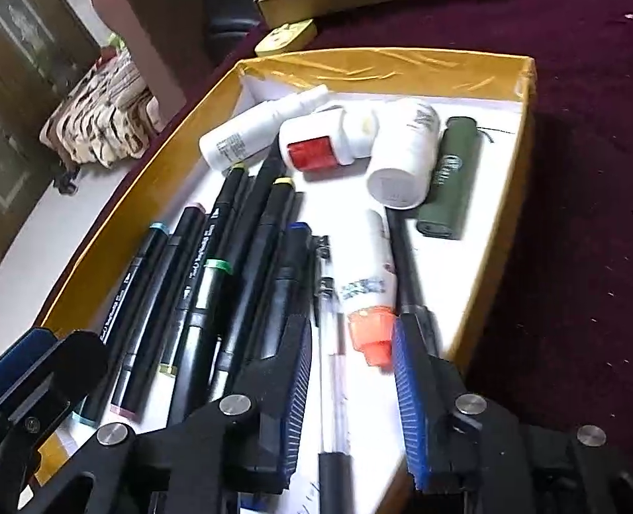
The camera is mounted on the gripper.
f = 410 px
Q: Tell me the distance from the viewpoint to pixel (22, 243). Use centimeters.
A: Around 223.0cm.
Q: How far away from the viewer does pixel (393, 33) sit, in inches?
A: About 12.6in.
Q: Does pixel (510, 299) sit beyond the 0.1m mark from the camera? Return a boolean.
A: true
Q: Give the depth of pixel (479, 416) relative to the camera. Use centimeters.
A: Looks like 7.5cm.
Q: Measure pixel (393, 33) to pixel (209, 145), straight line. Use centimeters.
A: About 19.4cm apart.
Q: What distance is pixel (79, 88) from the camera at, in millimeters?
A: I'd estimate 2095mm.
